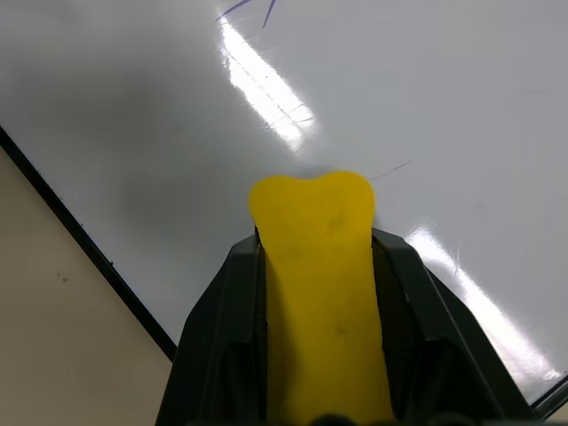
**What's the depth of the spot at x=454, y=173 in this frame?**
~11.0 cm

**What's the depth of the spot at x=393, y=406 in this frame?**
~7.4 cm

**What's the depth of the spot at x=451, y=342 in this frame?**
~6.1 cm

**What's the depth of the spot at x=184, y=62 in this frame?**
~12.3 cm

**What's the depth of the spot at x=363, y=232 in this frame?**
~9.0 cm

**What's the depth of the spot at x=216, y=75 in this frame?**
~12.3 cm

